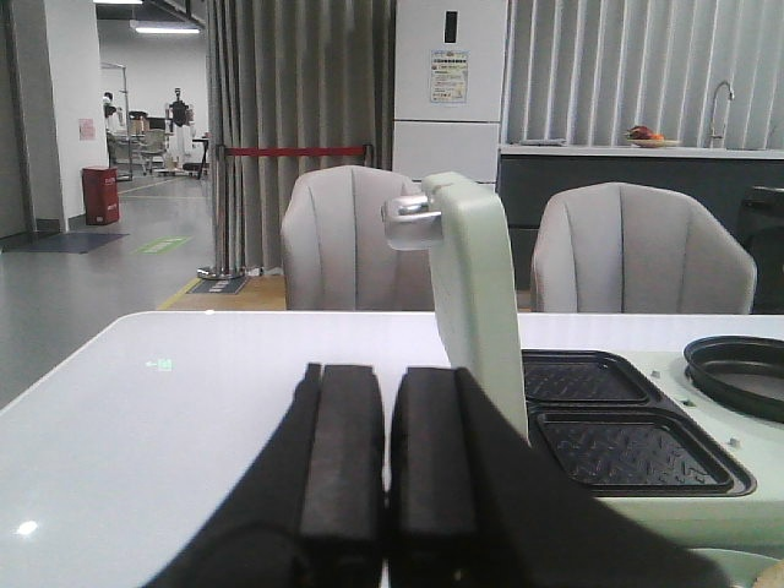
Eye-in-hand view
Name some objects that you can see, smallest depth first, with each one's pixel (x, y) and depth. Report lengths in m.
kitchen counter: [120, 453], 0.519 m
black frying pan: [744, 374], 0.576 m
beige armchair: [613, 246], 1.415 m
beige armchair: [337, 255], 1.743 m

